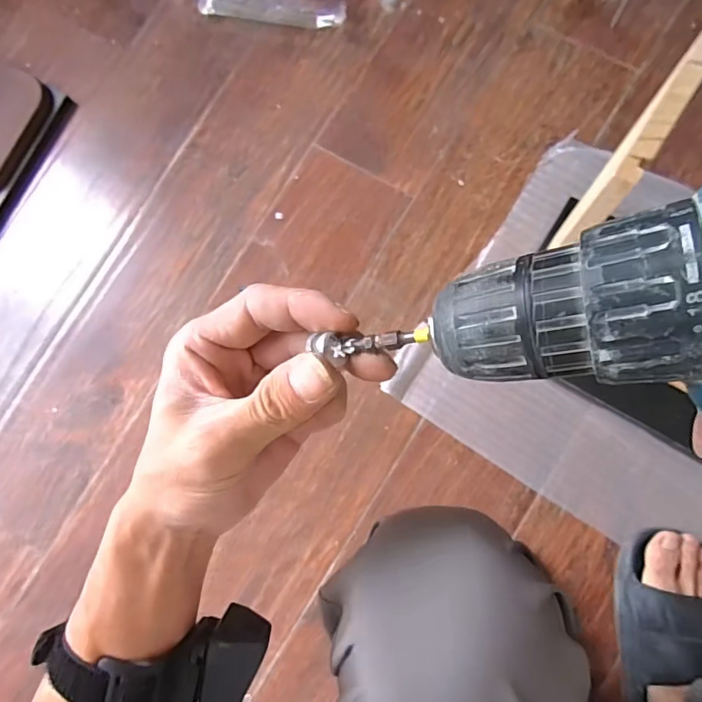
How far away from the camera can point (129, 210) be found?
2.326 feet

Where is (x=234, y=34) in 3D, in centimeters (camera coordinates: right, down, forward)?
(-16.7, -44.9, 74.4)

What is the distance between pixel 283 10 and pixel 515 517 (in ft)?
2.45

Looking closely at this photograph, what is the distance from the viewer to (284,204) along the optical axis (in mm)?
698

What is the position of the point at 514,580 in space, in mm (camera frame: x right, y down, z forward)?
(75, 106, 226)

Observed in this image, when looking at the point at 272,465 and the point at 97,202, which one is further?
the point at 97,202

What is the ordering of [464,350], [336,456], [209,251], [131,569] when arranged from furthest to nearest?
[209,251] > [336,456] > [131,569] > [464,350]

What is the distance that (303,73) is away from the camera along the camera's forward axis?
2.380ft

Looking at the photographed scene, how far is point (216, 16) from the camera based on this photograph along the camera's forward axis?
74.9cm

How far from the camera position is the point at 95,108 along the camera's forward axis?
0.74 metres

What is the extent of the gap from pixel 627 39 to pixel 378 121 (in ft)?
1.09

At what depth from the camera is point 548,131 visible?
0.68 metres

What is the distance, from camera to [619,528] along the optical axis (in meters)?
0.58

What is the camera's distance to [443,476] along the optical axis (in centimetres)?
61.4

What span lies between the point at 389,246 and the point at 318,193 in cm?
12.4

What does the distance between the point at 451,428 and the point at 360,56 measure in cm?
52.3

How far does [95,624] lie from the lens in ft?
0.74

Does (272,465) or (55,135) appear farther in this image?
(55,135)

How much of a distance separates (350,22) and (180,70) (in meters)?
0.25

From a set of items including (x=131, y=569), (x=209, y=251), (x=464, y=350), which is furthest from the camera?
(x=209, y=251)

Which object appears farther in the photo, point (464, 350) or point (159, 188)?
point (159, 188)

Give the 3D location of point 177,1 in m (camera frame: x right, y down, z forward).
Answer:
(-0.254, -0.506, 0.760)

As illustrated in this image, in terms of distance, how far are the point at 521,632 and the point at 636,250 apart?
0.573 feet
